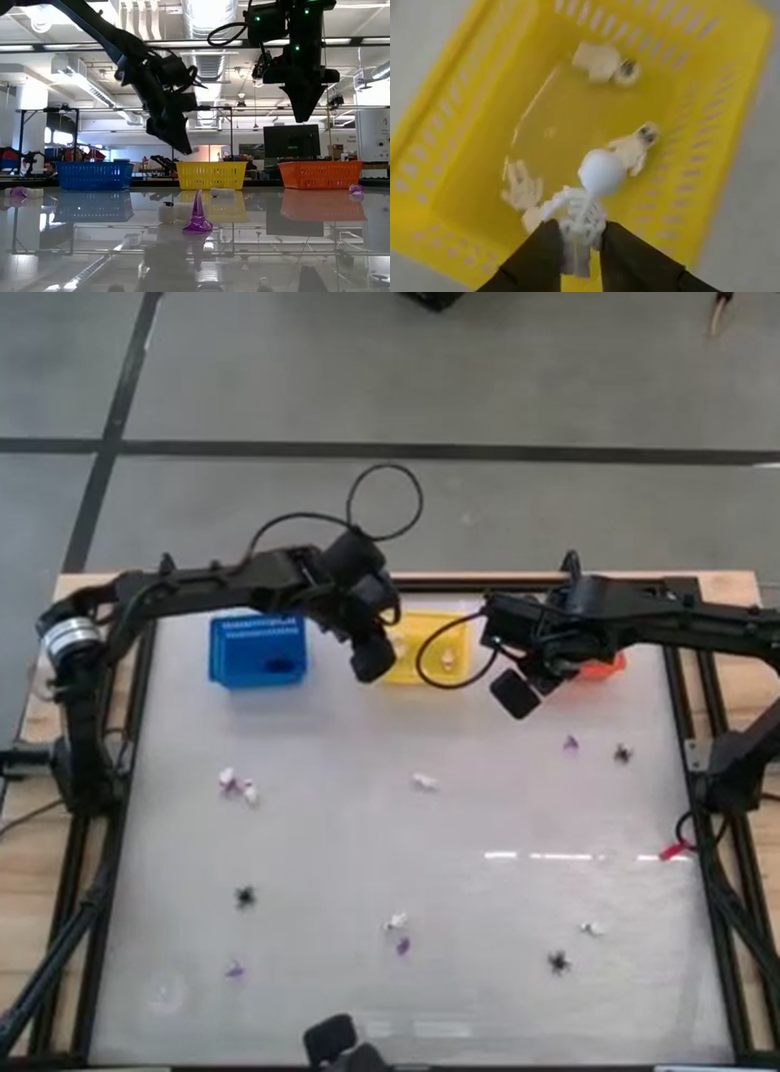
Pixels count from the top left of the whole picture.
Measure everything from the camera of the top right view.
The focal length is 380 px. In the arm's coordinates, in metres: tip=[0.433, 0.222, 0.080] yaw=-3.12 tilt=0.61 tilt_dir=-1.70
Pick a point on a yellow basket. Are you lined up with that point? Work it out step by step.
Yellow basket: pixel (462, 134)
Going straight down, the gripper lands at: (551, 251)
Offset right in the image ~ -0.043 m
Offset up in the image ~ 0.051 m
Image right, in the arm's axes = (cos(yaw), sin(yaw)) = (cos(-3.12), sin(-3.12)) = (-1.000, -0.022)
Image up, in the arm's axes = (-sin(yaw), cos(yaw)) = (0.022, -1.000)
Move = offset right * image right + offset up * image up = -0.043 * (-1.000, -0.022) + 0.051 * (0.022, -1.000) = (0.044, -0.050) m
Goal = tip + move = (0.433, 0.222) + (0.044, -0.050) = (0.477, 0.172) m
Distance to move = sqrt(0.044**2 + (-0.050)**2) = 0.067 m
Lined up (within 0.02 m)? 0.067 >= 0.02, so no
